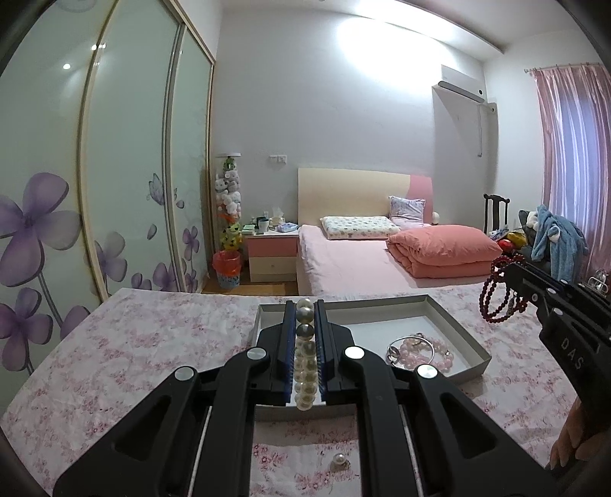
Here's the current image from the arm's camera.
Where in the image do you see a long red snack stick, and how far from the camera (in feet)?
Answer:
There isn't a long red snack stick in this view.
Find the folded coral duvet and give the pixel.
Answer:
(443, 249)
